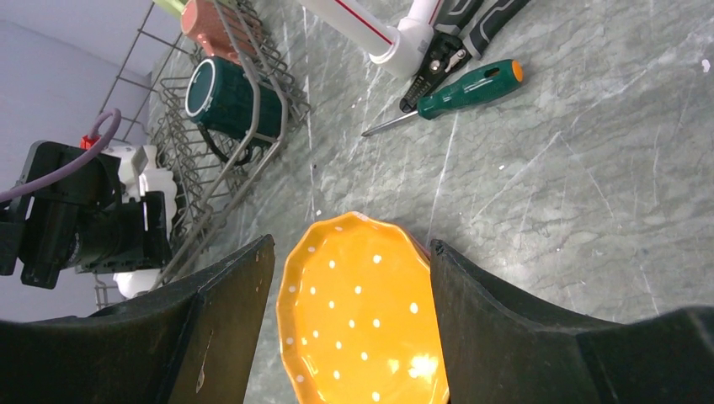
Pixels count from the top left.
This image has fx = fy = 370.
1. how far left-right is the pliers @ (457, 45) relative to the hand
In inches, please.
3.4 inches right
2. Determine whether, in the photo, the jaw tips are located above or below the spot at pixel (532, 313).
Above
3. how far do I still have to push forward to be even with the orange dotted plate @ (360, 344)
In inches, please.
Approximately 1.0 inches
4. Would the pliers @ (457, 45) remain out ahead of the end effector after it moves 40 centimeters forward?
No
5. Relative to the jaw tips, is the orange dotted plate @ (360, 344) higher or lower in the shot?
Lower
